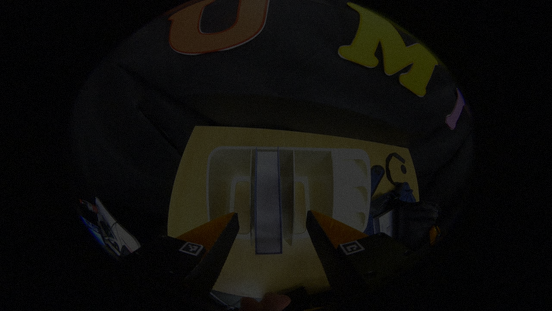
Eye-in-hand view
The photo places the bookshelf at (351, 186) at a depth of 24.2 cm.
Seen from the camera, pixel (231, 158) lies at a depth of 28.3 cm.
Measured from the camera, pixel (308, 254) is 29.6 cm away.
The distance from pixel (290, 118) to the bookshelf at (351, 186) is 30.1 cm.
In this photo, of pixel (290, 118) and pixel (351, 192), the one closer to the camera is pixel (351, 192).
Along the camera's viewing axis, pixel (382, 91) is 25.5 cm out.
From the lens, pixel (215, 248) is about 7.2 cm away.
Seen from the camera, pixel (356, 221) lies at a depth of 23.0 cm.
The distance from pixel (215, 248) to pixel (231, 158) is 22.9 cm.
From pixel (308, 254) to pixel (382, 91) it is 57.5 cm.
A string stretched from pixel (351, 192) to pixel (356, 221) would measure 8.4 cm.
